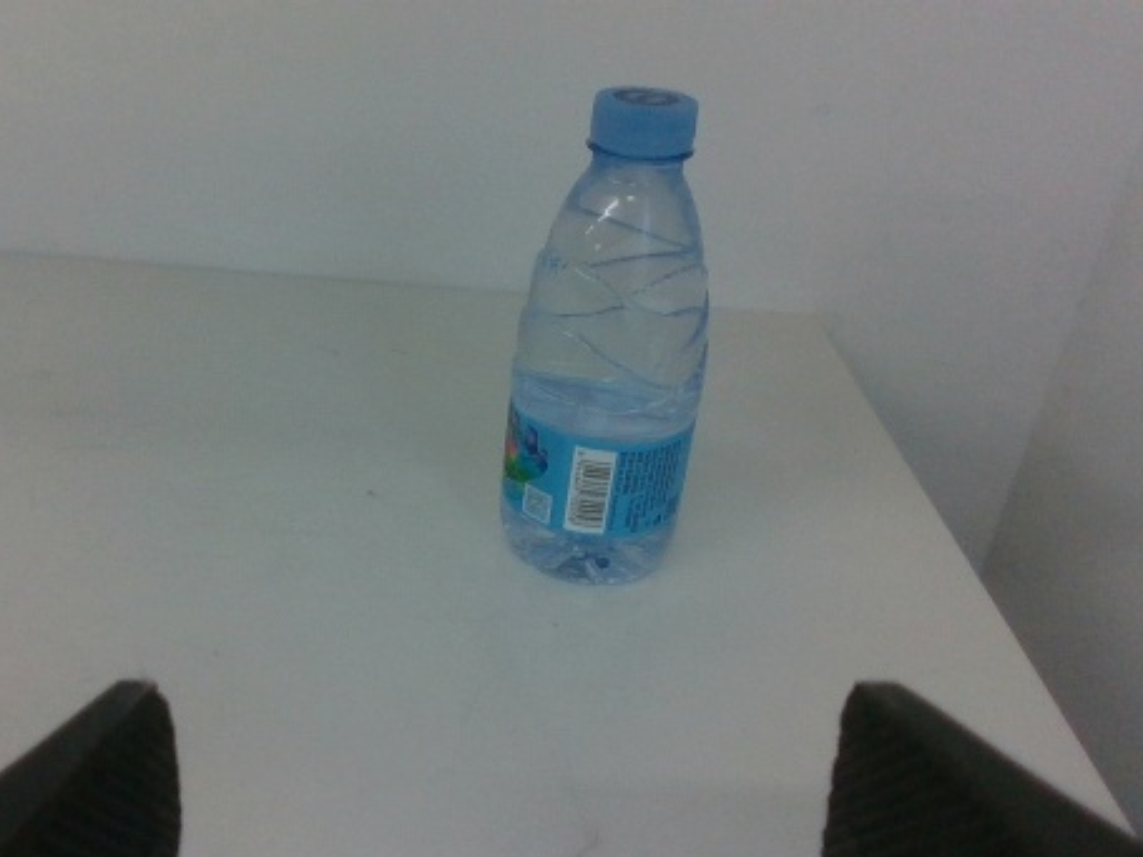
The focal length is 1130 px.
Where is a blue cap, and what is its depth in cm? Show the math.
Location: (644, 116)
Endpoints: (594, 116), (694, 129)
Apparent span = √((694 - 594)² + (129 - 116)²) = 101 px
Physical span ≈ 3.1 cm
Depth = focal length · physical span / apparent span = 1130 · 3.1 / 101 = 34.7 cm
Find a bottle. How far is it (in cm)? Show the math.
Location: (611, 355)
Endpoints: (578, 582), (648, 89)
Apparent span = √((648 - 578)² + (582 - 89)²) = 498 px
Physical span ≈ 17.0 cm
Depth = focal length · physical span / apparent span = 1130 · 17.0 / 498 = 38.6 cm
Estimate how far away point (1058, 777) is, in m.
0.353
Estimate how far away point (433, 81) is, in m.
0.589
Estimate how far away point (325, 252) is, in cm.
63.8
